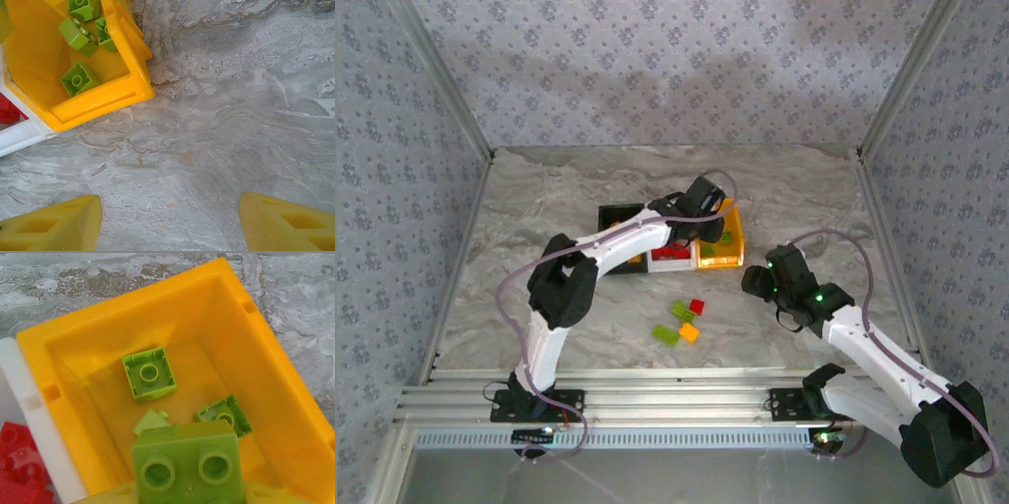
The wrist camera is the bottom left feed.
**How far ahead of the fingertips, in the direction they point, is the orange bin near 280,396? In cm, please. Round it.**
Approximately 6 cm

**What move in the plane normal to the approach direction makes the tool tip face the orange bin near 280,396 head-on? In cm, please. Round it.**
5 cm right, then 1 cm up

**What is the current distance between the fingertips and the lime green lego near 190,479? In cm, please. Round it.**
Approximately 2 cm

